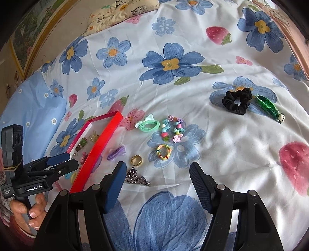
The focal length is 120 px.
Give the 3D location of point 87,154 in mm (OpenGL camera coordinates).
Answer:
(-207, -67, -310)

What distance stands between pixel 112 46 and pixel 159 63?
262 mm

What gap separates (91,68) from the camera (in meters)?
0.506

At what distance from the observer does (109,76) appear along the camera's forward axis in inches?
21.17

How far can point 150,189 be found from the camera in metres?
0.168

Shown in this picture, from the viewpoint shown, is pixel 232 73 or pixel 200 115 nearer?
pixel 200 115

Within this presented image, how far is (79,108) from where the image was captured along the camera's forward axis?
1.889ft

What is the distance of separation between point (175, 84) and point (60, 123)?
74.8 centimetres

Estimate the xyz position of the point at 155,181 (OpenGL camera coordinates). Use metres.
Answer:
(-0.001, -0.077, -0.177)

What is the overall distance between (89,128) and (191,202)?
0.458 meters

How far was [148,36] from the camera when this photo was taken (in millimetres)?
418

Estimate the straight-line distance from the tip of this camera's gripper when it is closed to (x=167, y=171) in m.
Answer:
0.062

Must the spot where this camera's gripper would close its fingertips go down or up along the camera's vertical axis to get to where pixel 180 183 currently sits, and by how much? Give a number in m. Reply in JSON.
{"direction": "down", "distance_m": 0.037}

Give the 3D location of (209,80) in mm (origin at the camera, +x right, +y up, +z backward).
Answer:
(155, 154, -303)

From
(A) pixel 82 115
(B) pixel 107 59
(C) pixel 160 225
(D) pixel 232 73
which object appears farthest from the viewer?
(A) pixel 82 115

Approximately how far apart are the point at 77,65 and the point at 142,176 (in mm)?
693

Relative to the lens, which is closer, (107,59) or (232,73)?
(232,73)

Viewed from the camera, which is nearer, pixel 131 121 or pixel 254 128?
pixel 254 128

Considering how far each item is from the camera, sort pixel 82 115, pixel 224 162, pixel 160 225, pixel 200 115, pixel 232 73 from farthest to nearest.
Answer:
pixel 82 115, pixel 232 73, pixel 200 115, pixel 224 162, pixel 160 225

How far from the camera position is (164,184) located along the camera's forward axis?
0.167 metres

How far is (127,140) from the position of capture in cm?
27.6

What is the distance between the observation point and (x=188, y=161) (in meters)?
0.180

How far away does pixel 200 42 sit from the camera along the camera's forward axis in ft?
1.285

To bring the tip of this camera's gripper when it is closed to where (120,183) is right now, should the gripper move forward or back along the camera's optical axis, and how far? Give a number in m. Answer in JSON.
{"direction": "back", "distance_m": 0.033}

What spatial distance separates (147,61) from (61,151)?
0.583 meters

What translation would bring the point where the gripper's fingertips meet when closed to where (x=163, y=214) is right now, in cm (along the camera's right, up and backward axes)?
(0.8, -7.2, -0.2)

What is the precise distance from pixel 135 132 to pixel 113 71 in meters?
0.423
